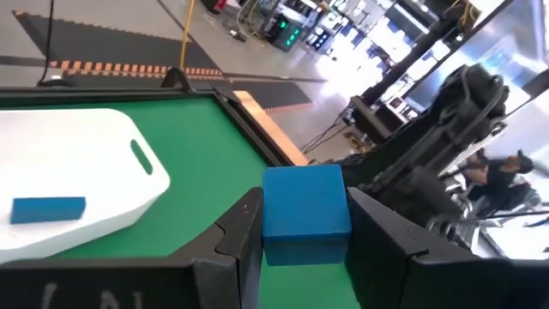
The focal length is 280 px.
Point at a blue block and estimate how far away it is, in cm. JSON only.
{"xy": [305, 210], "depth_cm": 9.3}
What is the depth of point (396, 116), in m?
0.987
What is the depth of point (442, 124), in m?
0.366
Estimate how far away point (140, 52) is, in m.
2.096
